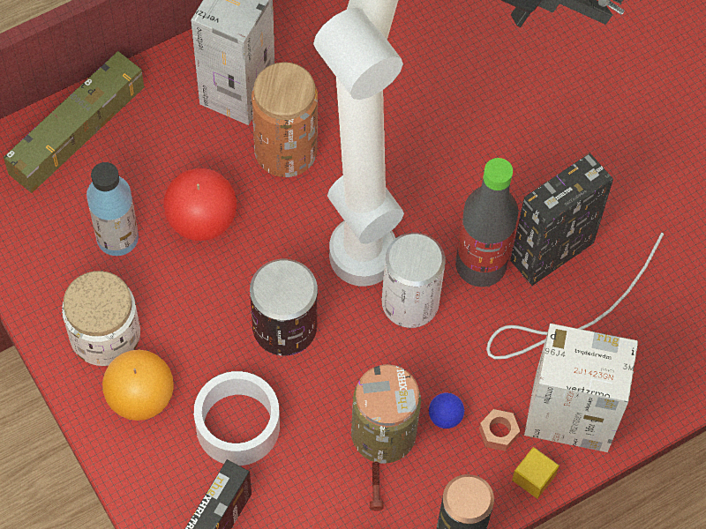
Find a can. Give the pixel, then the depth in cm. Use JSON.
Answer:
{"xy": [412, 279], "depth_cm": 210.9}

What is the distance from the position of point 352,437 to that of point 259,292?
0.194 meters

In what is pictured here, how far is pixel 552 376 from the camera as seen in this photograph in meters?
2.025

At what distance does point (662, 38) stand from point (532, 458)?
23.35 inches

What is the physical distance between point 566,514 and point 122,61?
0.955 m

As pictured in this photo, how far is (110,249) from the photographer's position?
2.236 metres

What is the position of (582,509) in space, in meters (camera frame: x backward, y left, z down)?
(-2.775, -0.330, 0.351)

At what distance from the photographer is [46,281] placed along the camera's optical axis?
2.233 m

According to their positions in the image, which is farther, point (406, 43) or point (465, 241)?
point (406, 43)

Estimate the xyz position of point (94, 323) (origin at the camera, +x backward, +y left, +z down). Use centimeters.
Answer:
(-210.8, 28.1, 6.4)

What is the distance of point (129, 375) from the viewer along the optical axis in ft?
6.919

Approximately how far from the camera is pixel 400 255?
2.122 metres

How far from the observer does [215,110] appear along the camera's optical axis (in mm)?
2332

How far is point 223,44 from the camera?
218.1cm

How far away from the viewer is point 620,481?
279.4 cm

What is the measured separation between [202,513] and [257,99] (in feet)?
1.543
